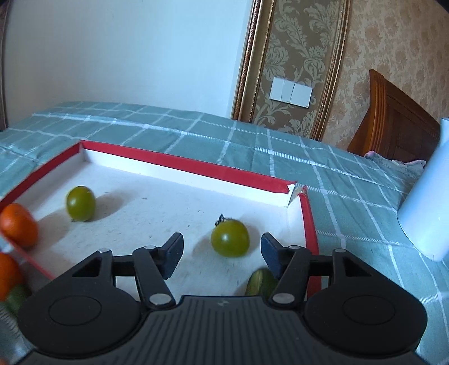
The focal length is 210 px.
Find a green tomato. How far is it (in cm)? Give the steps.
Pixel: (229, 237)
Opposite edges: (210, 238), (249, 238)
Apparent size = 249 − 210 = 39 px
Actual size ≈ 3.3 cm
Depth = focal length × actual size ÷ apparent size = 210 × 3.3 ÷ 39 = 17.8 cm
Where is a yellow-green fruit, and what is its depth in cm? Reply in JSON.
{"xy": [80, 202], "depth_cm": 16.7}
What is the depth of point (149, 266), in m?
0.076
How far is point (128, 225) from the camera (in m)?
0.193
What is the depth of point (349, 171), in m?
0.421
